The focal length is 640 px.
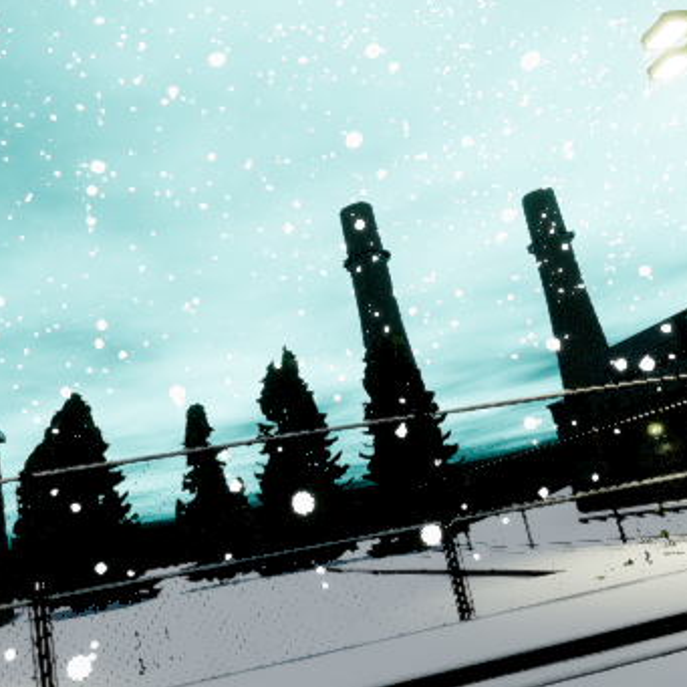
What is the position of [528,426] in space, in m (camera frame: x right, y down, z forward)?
(1.25, 0.61, 4.56)

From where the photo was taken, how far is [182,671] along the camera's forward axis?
859 cm

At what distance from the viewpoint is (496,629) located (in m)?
7.79

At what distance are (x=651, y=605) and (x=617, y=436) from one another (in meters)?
36.1

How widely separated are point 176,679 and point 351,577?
16667 mm

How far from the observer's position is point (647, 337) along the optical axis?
79.8 metres

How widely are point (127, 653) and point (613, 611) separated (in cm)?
1000

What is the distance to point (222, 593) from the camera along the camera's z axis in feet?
94.2

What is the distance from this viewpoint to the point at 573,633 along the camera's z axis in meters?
6.72

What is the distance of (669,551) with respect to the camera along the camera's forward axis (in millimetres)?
12920

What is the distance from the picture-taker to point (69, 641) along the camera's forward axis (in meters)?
18.1

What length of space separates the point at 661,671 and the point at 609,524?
82.9 ft

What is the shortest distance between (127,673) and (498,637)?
5.75 m

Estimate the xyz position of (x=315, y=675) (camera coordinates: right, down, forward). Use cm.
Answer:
(-33, 376, 685)

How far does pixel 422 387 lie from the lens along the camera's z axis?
121ft

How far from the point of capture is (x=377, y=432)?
37.4 m

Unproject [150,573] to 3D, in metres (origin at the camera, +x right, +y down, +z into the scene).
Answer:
(-20.34, 24.23, 63.32)
